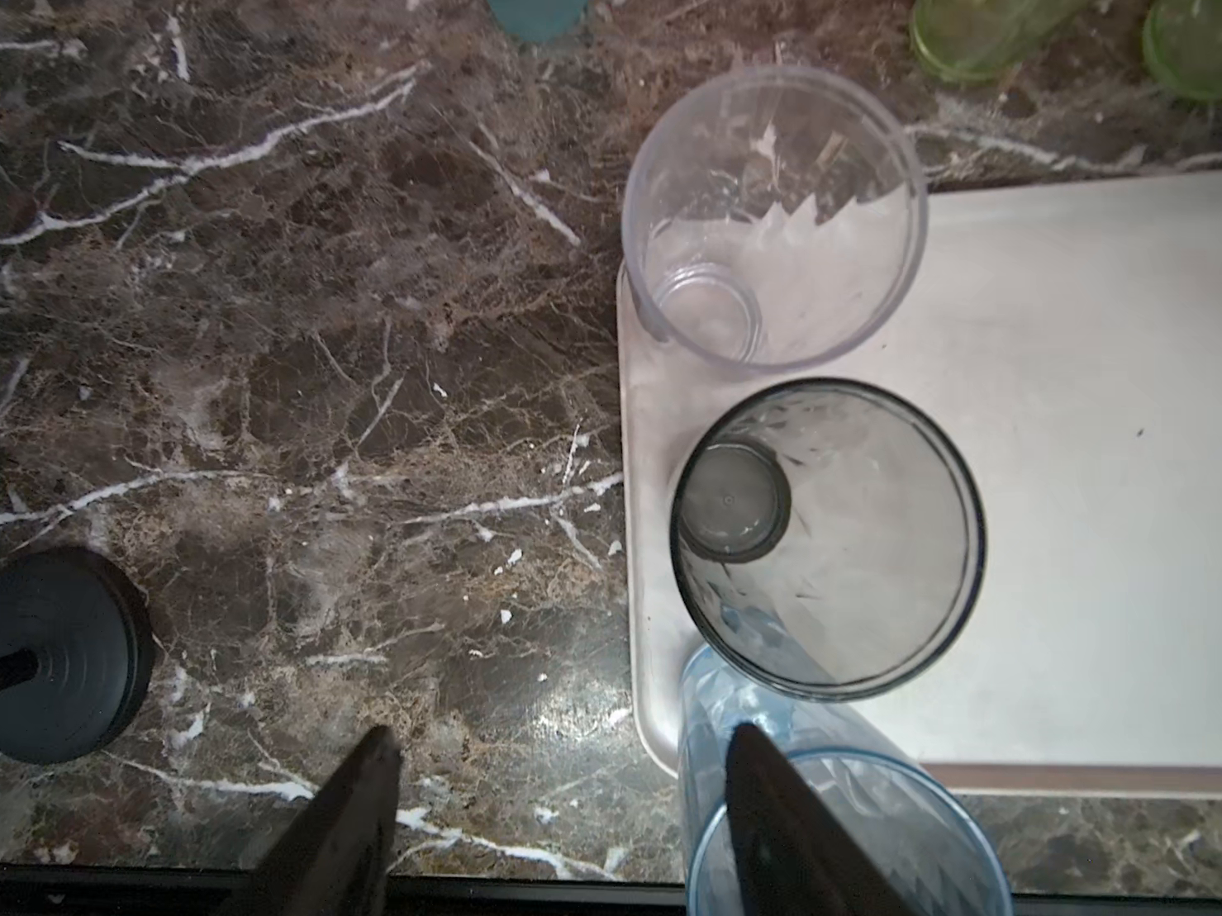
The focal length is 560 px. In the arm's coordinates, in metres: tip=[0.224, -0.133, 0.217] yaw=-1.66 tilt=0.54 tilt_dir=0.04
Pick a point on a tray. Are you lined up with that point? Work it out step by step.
Tray: pixel (1152, 473)
Going straight down, the gripper lands at: (588, 567)
Offset right in the image: about 0.273 m
Offset up in the image: about 0.044 m
Image right, in the arm's axes = (cos(yaw), sin(yaw)) = (cos(-1.66), sin(-1.66)) = (-0.089, -0.996)
Image up, in the arm's axes = (-sin(yaw), cos(yaw)) = (0.996, -0.089)
Move = offset right * image right + offset up * image up = 0.273 * (-0.089, -0.996) + 0.044 * (0.996, -0.089) = (0.020, -0.276) m
Target = tip + move = (0.224, -0.133) + (0.020, -0.276) = (0.244, -0.409) m
Length of the move = sqrt(0.020^2 + (-0.276)^2) = 0.277 m
Lined up (within 0.02 m)? 0.277 >= 0.02, so no
